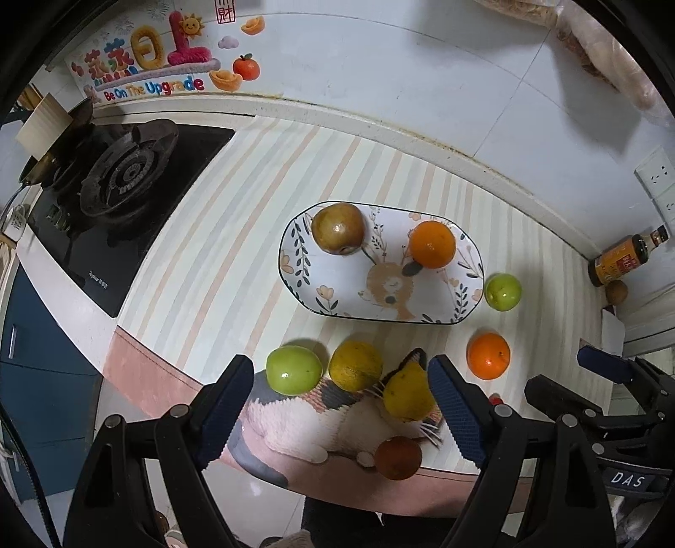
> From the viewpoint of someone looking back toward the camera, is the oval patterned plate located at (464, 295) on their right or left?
left
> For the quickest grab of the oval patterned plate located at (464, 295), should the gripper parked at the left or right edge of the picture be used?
right
